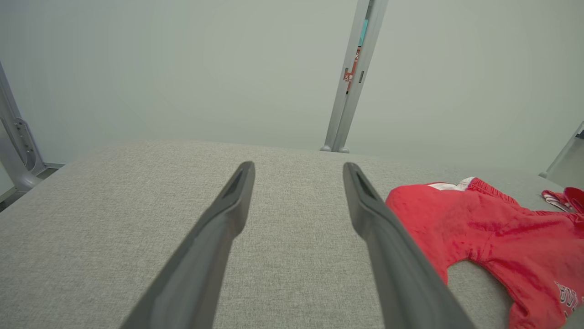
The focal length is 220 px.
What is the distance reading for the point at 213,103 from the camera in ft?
2.199

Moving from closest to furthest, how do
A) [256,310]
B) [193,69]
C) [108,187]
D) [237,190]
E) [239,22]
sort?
[237,190] < [256,310] < [108,187] < [239,22] < [193,69]

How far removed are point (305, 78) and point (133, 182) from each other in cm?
51.7

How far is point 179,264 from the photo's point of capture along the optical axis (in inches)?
2.28

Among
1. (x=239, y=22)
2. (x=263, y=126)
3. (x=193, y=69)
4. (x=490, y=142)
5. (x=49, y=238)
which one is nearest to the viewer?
(x=49, y=238)

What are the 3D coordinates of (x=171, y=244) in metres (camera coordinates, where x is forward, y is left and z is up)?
(0.217, 0.120, -0.086)

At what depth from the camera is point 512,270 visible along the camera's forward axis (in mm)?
221

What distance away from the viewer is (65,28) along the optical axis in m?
0.538

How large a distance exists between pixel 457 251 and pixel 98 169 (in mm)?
478

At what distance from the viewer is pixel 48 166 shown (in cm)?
72.5

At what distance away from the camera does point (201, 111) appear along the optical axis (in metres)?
0.679

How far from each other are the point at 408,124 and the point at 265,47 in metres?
0.530

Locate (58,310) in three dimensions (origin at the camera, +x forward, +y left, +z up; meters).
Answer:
(0.156, 0.180, -0.118)

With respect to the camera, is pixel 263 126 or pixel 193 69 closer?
pixel 193 69

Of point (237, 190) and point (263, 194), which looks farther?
point (263, 194)

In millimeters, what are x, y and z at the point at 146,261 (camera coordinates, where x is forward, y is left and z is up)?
(199, 135, -95)

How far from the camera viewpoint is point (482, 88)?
714 millimetres

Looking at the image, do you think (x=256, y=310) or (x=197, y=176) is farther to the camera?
(x=197, y=176)

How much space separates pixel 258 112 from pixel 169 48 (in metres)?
0.295

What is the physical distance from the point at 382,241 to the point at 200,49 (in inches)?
26.64

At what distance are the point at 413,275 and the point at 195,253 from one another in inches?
2.32

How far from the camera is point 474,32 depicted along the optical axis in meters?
0.626

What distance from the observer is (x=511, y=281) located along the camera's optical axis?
0.210m
